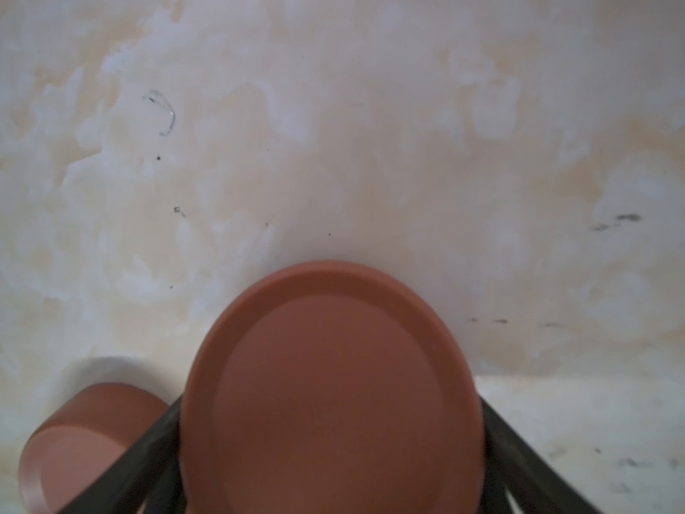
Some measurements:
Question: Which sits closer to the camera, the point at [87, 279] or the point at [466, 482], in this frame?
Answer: the point at [466, 482]

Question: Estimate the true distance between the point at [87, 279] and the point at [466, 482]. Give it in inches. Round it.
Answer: 6 inches

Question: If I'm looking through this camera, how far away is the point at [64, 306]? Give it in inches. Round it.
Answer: 5 inches

